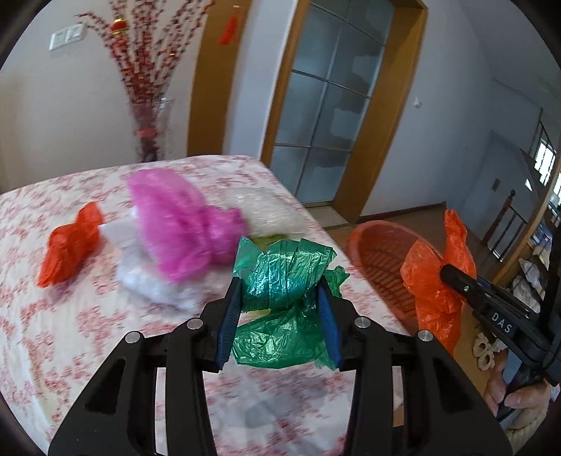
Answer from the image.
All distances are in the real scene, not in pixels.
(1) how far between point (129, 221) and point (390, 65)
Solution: roughly 185.2 cm
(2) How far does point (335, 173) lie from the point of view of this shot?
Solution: roughly 181.2 cm
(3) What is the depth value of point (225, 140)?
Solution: roughly 90.4 cm
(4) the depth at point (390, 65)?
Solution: roughly 114.0 cm
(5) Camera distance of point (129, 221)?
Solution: roughly 17.9 cm
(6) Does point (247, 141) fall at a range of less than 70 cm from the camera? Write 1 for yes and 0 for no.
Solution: 0
